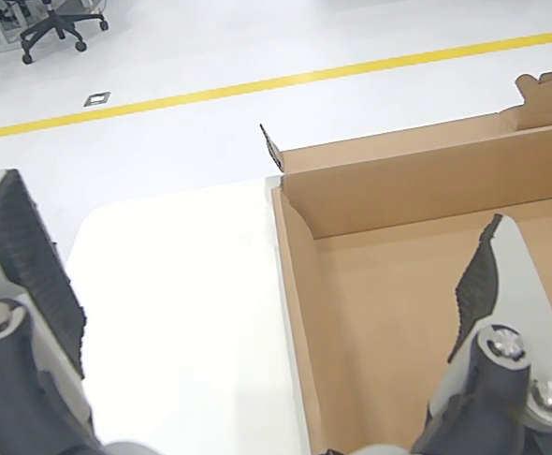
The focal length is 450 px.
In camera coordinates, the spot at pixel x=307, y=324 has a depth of 27.6 centimetres.
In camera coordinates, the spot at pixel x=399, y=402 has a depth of 29.7 centimetres.
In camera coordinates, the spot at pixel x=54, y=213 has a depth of 163.9 centimetres.
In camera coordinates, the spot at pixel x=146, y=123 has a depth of 197.4 centimetres.
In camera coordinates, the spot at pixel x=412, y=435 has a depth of 28.1 centimetres.
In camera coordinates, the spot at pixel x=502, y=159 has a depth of 38.8 centimetres.
